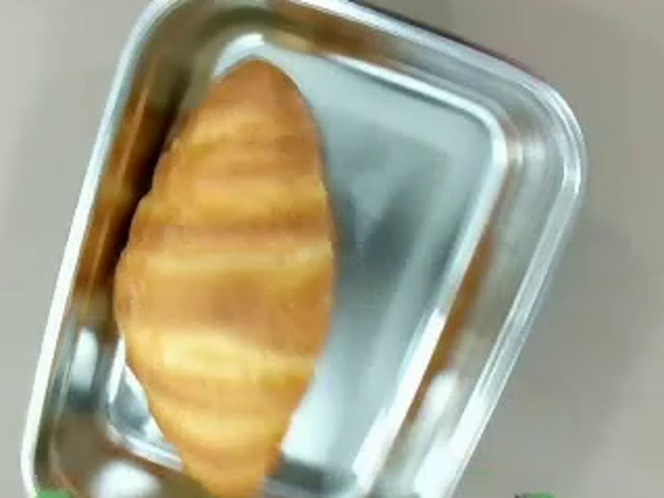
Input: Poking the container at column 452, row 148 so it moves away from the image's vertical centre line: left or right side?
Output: left
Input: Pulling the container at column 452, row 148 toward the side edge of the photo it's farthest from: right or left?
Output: left
